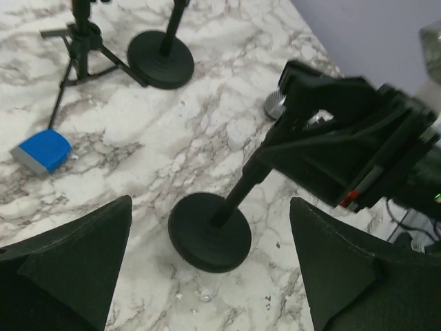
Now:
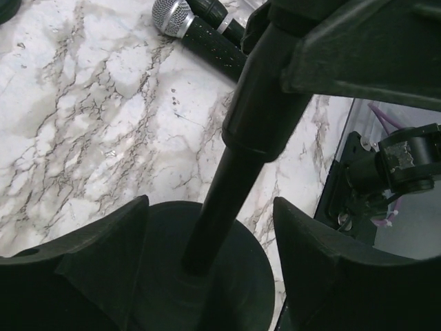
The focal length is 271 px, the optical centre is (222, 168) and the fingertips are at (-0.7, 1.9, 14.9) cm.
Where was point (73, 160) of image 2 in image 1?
[189, 181]
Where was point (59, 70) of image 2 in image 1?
[198, 122]
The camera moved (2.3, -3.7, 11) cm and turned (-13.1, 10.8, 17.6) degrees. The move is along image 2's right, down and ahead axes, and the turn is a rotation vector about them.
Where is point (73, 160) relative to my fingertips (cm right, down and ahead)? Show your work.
In image 1: (189, 181)
Lens distortion: small
Corrected for the turn = (189, 181) rotated by (13.1, -10.8, -17.6) degrees = (131, 137)
Disparity in x = 131 - 73 = 58 px
Pixels from centre = 131 - 222 = -91 px
Depth = (focal length * move right - pixels from centre * move ahead) / disparity = (271 * 2.3 - (-91) * 11) / 58 = (623.3 - (-1001)) / 58 = 1624.3 / 58 = 28.0 cm
Right of the camera ≈ -15.6 cm
Down from the camera ≈ -0.9 cm
Offset = (right, down, depth) - fingertips = (-15.6, -0.9, 28.0) - (-0.7, 1.9, 14.9) = (-14.9, -2.8, 13.1) cm
Between the fingers? no
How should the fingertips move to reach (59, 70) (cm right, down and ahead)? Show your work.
In image 1: (198, 122)
Lens distortion: small
Corrected for the turn = (198, 122) rotated by (13.1, -10.8, -17.6) degrees = (118, 71)
Disparity in x = 118 - 59 = 59 px
Pixels from centre = 118 - 222 = -104 px
Depth = (focal length * move right - pixels from centre * move ahead) / disparity = (271 * 2.3 - (-104) * 11) / 59 = (623.3 - (-1144)) / 59 = 1767.3 / 59 = 30.0 cm
Right of the camera ≈ -18.3 cm
Down from the camera ≈ -11.0 cm
Offset = (right, down, depth) - fingertips = (-18.3, -11.0, 30.0) - (-0.7, 1.9, 14.9) = (-17.6, -12.9, 15.1) cm
Between the fingers? no
